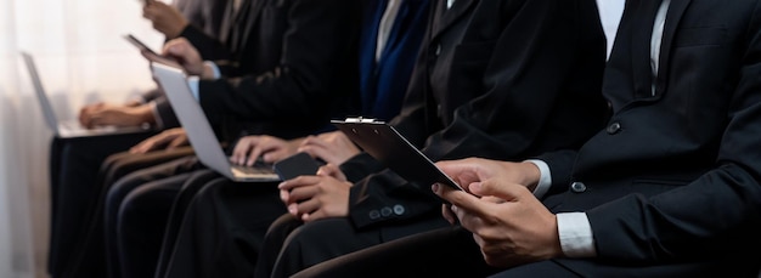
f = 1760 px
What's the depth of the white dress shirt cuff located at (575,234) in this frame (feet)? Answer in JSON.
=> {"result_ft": 8.1}
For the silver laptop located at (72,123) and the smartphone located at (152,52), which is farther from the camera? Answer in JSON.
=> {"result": "silver laptop"}
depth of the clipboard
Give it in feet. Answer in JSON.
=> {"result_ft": 8.4}
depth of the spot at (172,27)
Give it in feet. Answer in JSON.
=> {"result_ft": 13.4}
